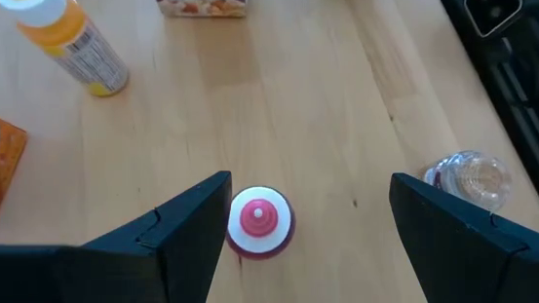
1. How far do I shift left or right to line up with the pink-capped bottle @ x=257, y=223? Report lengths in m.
left by 0.019m
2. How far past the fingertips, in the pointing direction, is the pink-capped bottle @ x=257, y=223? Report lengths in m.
0.010m
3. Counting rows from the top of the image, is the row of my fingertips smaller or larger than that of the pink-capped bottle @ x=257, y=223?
smaller
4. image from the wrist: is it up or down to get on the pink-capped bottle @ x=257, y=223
down
